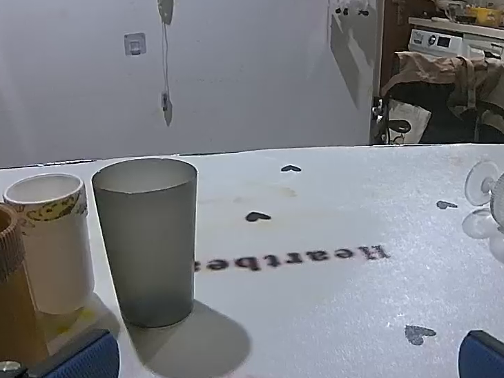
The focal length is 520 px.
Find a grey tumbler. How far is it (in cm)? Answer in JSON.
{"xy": [146, 200], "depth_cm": 33.4}
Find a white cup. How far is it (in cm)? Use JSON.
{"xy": [50, 204], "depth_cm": 33.6}
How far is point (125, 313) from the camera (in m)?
0.380
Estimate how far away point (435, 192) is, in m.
0.655
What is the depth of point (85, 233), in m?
0.372
